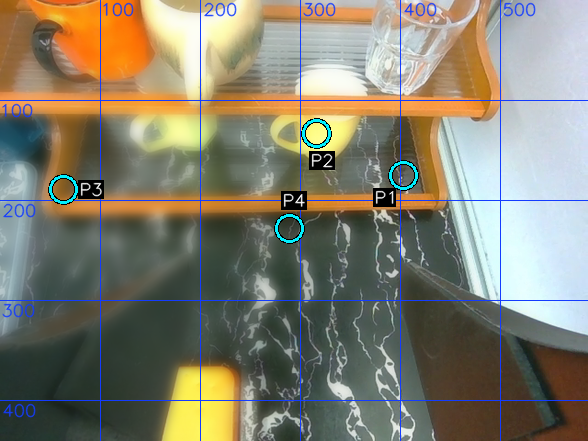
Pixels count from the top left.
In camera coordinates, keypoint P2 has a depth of 0.422 meters.
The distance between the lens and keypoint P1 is 0.508 meters.
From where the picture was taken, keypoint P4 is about 0.465 meters away.
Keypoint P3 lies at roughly 0.439 meters from the camera.
